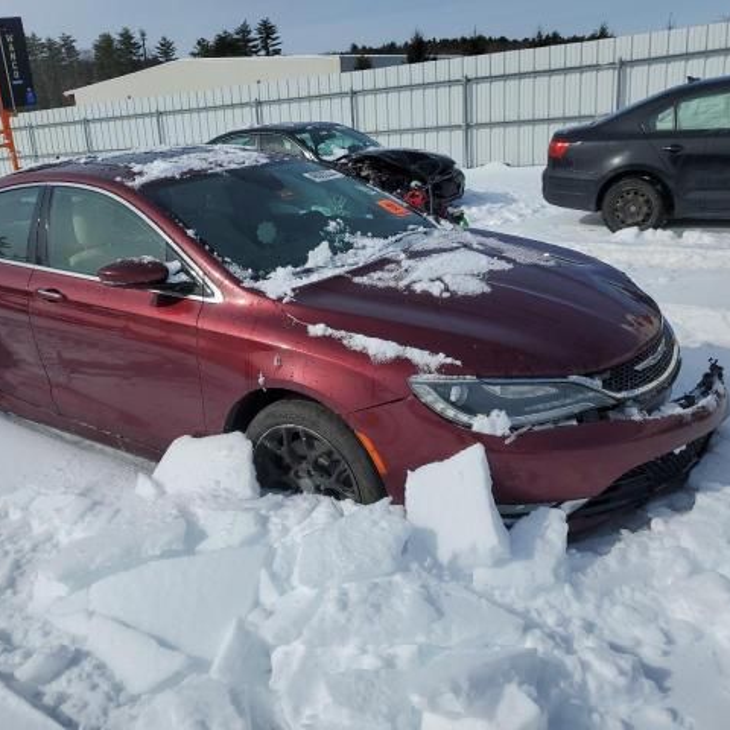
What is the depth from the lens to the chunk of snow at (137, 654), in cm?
243.0
